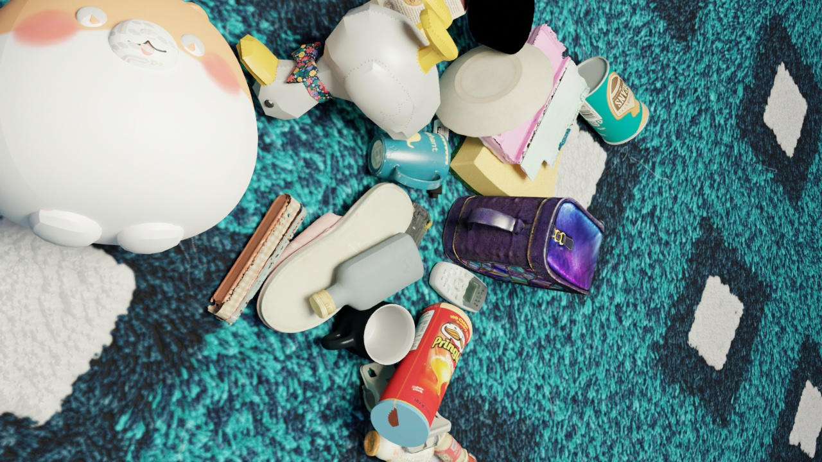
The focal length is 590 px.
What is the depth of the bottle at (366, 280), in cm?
80.1
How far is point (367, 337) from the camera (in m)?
0.791
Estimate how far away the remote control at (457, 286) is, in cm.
97.6
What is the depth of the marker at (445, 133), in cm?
94.7
